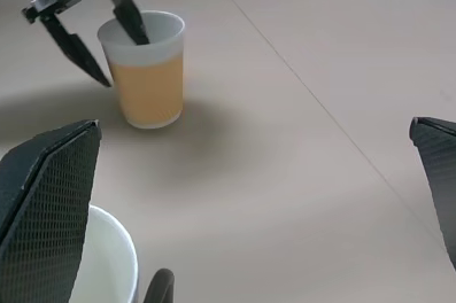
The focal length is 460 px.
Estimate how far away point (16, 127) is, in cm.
39.3
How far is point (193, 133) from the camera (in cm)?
40.8
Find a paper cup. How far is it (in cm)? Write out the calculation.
Position in the image: (146, 71)
Edge pixels: (110, 70), (182, 70)
Apparent size = 182 - 110 = 72 px
Real size: about 5.9 cm
Depth = focal length * real size / apparent size = 460 * 5.9 / 72 = 37.7 cm
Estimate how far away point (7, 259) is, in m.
0.061
